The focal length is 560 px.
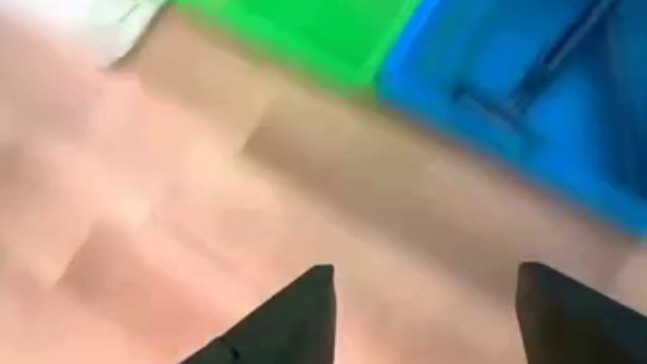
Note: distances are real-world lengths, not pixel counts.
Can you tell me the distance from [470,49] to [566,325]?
0.545 feet

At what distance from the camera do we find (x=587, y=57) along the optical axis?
210 millimetres

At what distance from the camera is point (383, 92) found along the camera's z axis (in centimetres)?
17.9

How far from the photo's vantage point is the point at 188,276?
24.2 centimetres

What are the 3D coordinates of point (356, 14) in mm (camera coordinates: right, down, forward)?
(15, -73, 244)

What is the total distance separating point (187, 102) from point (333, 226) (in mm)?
91

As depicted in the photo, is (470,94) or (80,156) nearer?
(470,94)

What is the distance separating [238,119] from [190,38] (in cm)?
4.9

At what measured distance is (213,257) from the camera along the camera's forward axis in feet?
0.789

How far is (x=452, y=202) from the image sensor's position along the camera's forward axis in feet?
0.706

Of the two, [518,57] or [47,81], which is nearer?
[518,57]

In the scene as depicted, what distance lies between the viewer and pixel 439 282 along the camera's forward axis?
0.689 ft

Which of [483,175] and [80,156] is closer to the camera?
[483,175]

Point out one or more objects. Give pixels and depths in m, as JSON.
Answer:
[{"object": "blue basket", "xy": [535, 152], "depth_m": 0.171}]

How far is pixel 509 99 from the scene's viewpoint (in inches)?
8.51

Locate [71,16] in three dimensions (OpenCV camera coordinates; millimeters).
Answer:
(-123, -81, 289)

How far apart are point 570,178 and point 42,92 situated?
9.74 inches

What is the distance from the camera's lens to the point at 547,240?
201 mm
